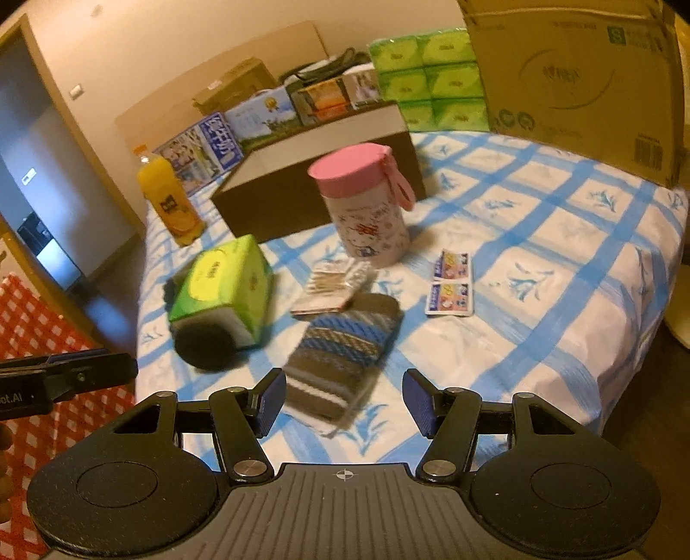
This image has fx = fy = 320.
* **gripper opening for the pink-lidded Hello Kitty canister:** 100 mm
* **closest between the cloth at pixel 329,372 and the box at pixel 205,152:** the cloth
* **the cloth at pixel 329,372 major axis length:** 151 mm
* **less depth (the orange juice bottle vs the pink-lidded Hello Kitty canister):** the pink-lidded Hello Kitty canister
